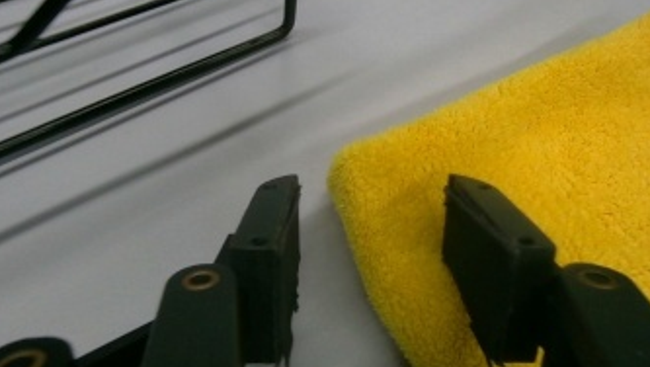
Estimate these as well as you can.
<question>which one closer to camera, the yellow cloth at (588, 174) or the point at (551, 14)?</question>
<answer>The yellow cloth at (588, 174)</answer>
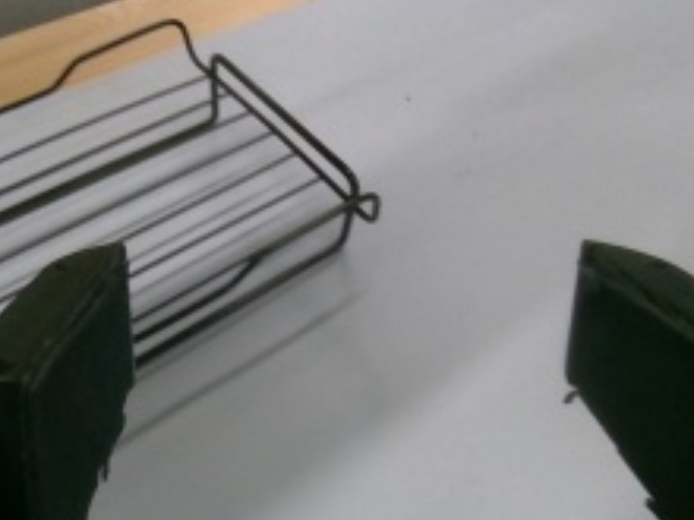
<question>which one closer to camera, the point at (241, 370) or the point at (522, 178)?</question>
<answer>The point at (241, 370)</answer>
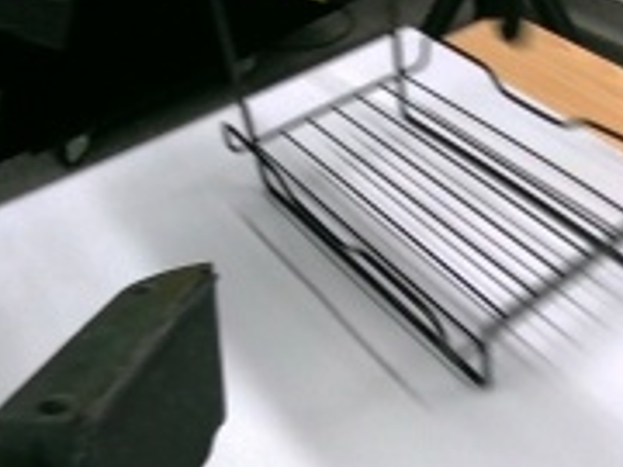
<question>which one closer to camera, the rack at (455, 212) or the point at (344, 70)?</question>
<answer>The rack at (455, 212)</answer>
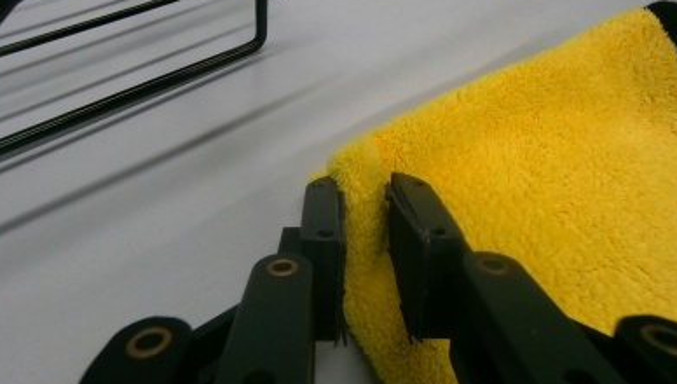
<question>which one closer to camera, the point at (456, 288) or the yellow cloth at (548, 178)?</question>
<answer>The point at (456, 288)</answer>
